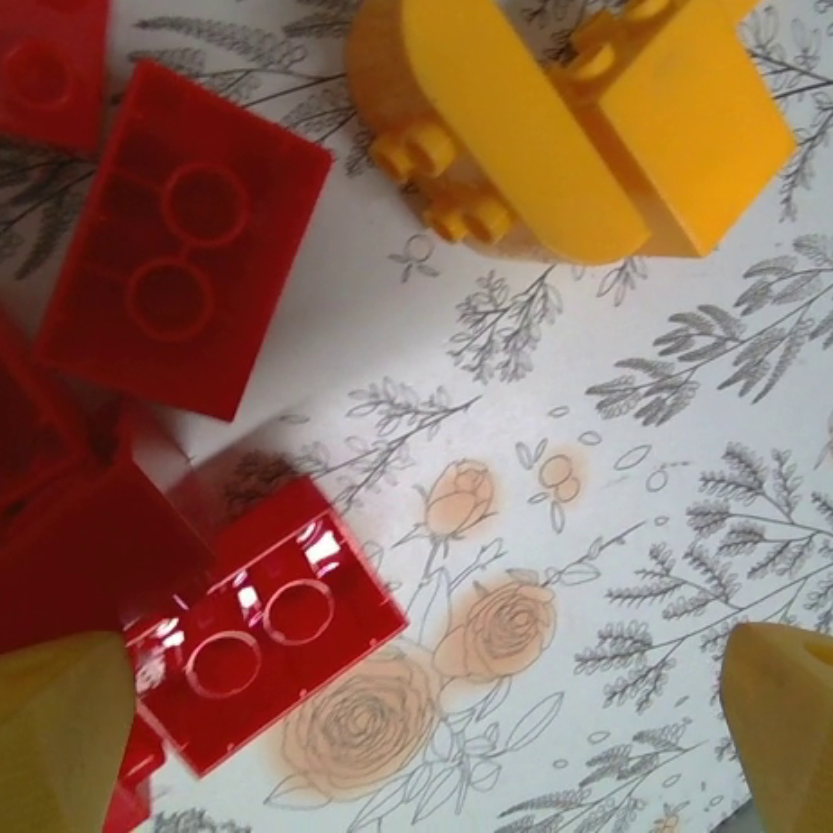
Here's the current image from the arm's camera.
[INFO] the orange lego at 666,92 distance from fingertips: 10.4 centimeters.
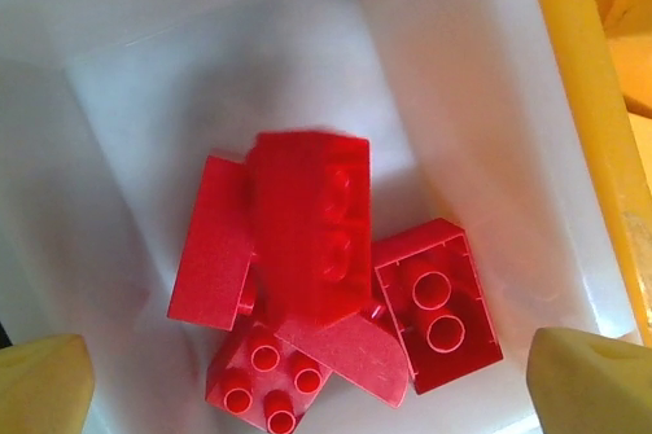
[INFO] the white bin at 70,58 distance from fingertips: 11.2 centimeters.
